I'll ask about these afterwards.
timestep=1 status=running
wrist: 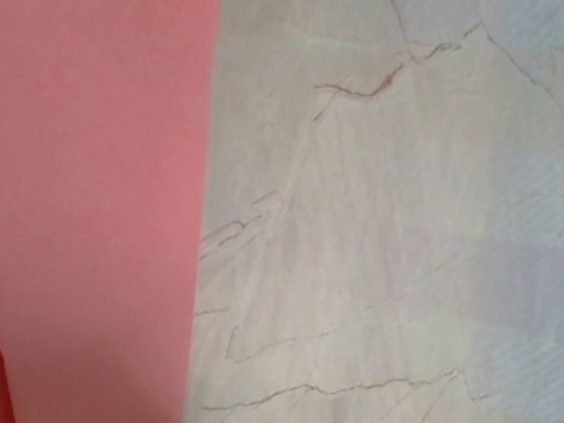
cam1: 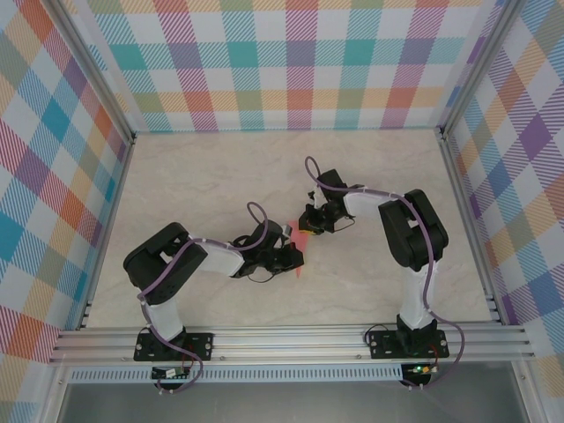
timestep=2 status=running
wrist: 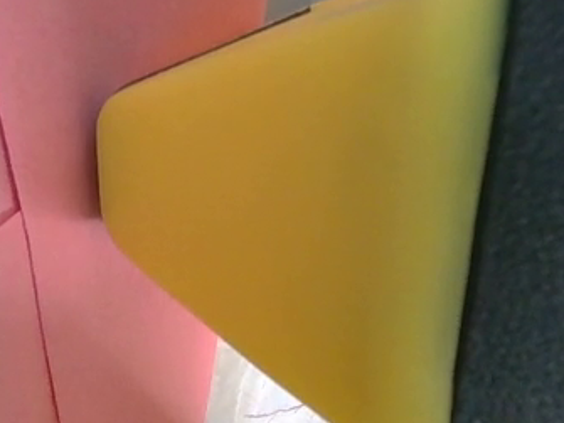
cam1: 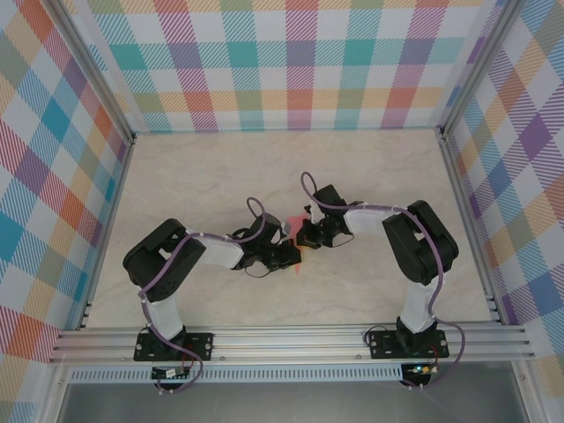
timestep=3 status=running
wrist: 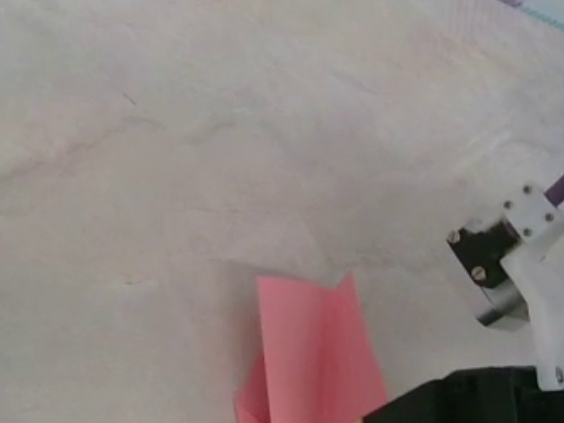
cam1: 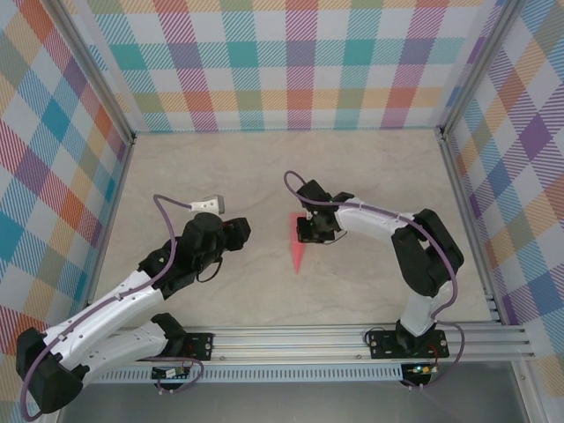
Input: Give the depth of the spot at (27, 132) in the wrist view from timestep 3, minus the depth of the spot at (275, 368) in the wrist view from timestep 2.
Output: 280 mm
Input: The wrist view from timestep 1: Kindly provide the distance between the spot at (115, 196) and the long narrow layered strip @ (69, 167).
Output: approx. 7 mm
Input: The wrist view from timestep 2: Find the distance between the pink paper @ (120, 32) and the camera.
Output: approx. 66 mm
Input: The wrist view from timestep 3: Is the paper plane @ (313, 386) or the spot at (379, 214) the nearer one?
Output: the paper plane @ (313, 386)
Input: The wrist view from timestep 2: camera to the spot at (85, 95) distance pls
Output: approx. 64 mm
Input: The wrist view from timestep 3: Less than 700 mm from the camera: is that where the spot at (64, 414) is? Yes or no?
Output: yes
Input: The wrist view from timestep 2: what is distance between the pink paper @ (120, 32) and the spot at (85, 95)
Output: approx. 8 mm
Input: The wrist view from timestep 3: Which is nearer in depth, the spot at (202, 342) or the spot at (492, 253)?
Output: the spot at (492, 253)
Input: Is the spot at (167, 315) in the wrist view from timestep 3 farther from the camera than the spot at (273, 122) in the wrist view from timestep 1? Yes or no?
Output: yes
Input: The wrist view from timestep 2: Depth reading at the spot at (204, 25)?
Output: approx. 75 mm
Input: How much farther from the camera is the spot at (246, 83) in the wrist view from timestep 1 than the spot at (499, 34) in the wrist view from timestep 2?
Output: 56 mm
